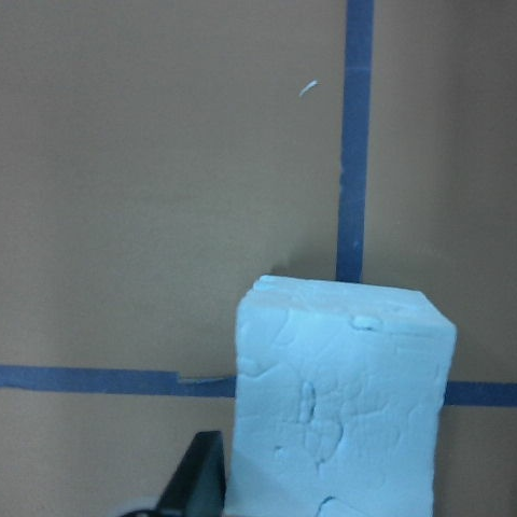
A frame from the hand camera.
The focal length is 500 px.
The end effector points straight at the block seen at (x=344, y=363) after shifting 0.9 cm to the left and 3.3 cm up.
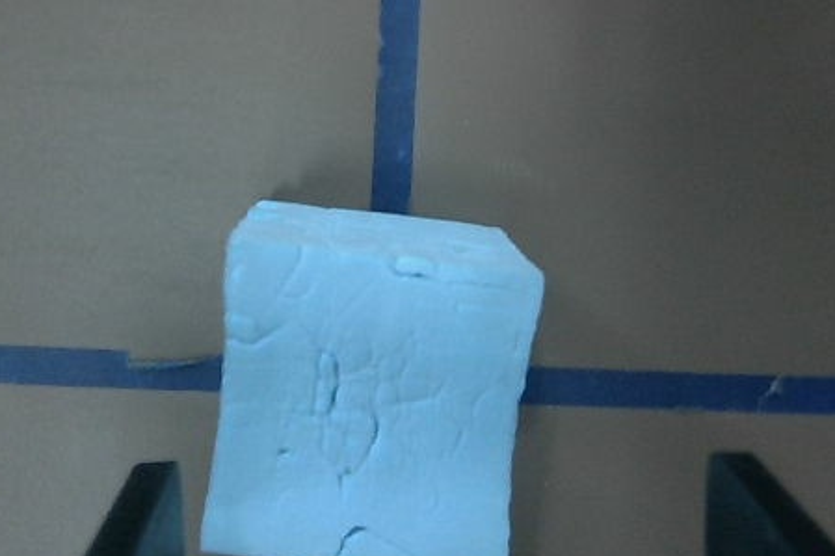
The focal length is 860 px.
The end effector points straight at the block seen at (x=380, y=330) after shifting 1.1 cm to the left and 2.8 cm up.
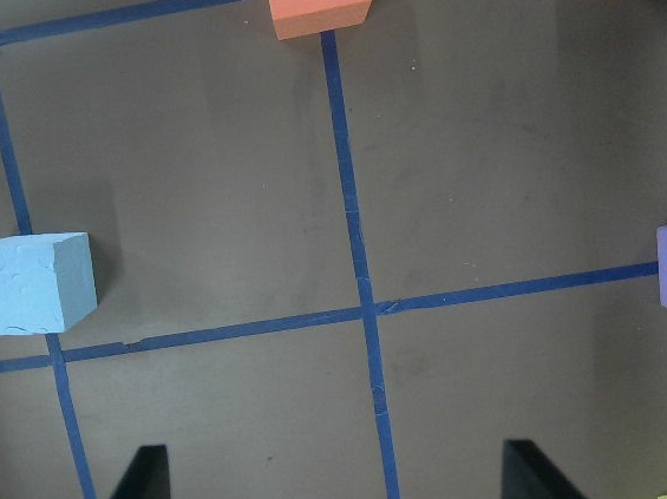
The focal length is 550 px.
The end effector points straight at the block seen at (x=31, y=281) after shifting 18.1 cm to the left and 2.0 cm up.
